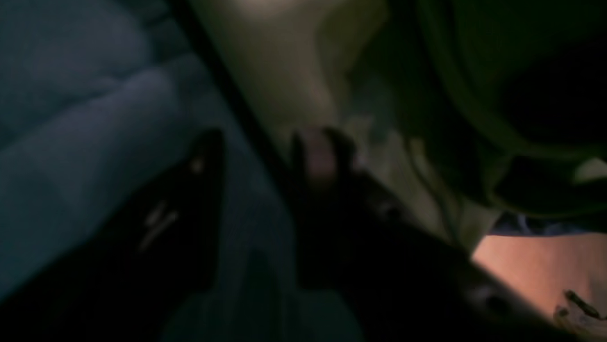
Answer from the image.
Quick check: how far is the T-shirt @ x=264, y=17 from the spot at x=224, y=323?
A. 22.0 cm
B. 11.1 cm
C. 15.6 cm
B
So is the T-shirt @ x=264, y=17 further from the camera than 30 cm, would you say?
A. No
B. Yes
A
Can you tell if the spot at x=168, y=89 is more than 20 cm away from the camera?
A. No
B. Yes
A
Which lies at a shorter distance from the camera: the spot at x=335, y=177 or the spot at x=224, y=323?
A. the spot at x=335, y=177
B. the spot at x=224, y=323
A
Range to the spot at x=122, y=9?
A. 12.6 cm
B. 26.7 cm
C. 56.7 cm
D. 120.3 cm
A
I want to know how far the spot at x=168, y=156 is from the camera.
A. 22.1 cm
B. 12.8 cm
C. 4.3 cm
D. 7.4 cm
B
